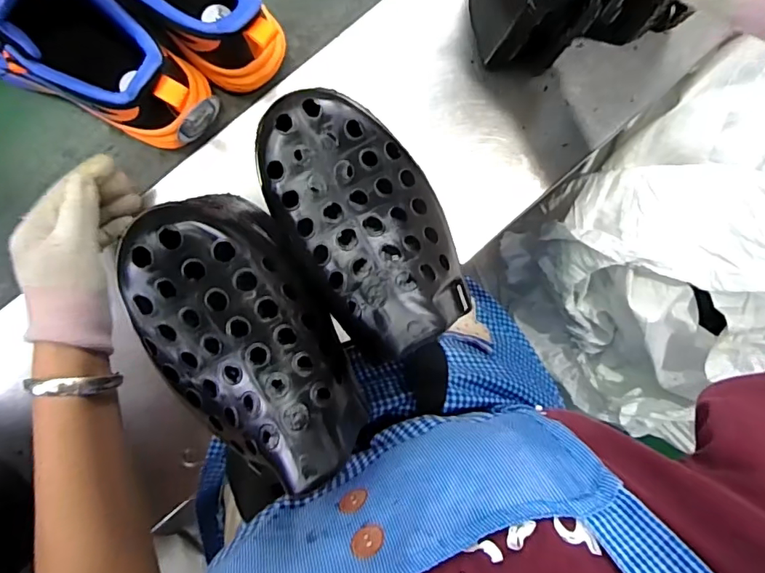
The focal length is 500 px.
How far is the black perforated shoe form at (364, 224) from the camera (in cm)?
24.3
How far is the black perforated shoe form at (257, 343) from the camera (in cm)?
22.9
